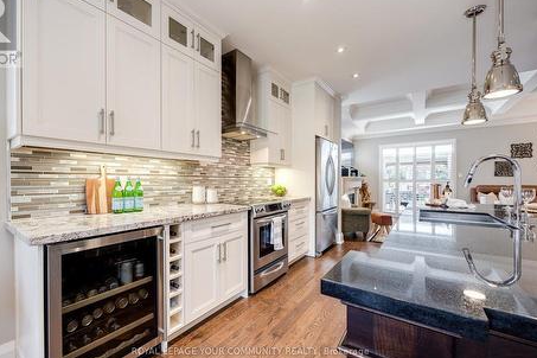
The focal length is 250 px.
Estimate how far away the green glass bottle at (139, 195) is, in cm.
199.7
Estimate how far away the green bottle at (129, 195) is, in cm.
193.8
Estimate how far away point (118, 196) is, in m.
1.865
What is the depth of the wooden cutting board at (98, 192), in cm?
182.6
